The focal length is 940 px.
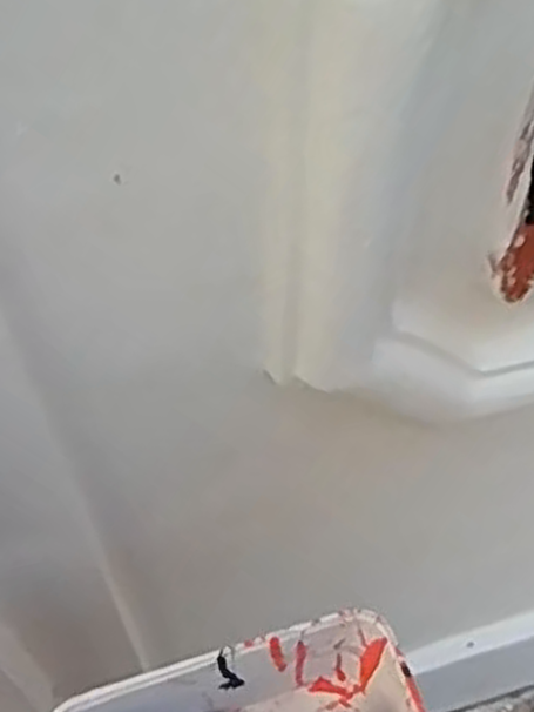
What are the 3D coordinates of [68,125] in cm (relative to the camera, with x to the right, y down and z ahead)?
(-6.9, -7.8, 34.5)

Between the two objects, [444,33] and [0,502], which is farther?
[0,502]

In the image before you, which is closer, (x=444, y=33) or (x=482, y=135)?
(x=444, y=33)

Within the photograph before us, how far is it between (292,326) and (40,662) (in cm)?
33.1

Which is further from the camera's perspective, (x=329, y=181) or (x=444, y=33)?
(x=329, y=181)

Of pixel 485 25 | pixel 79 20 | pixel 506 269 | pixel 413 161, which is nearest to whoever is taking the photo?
pixel 79 20

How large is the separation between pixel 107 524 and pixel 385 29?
14.51 inches

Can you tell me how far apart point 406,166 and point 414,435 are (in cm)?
25.7

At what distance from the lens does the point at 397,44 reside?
32.0cm

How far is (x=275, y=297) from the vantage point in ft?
1.461

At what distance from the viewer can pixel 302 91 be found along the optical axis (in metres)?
0.342

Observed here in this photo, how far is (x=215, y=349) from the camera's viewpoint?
47.7 cm

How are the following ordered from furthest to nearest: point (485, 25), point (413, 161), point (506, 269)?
point (506, 269) > point (413, 161) > point (485, 25)

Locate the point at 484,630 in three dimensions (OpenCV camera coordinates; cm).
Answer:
(25.2, 31.6, 105.3)

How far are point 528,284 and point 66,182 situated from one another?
0.245 m

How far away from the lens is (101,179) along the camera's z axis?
0.367 metres

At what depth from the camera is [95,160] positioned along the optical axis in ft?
1.182

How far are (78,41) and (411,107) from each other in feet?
0.385

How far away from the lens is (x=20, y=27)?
0.313 m

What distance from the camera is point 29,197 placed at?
36.0 cm

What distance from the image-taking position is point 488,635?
106.9 centimetres

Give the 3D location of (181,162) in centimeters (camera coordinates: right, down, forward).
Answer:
(-3.2, -7.1, 37.3)

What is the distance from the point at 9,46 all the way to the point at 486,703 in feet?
4.196
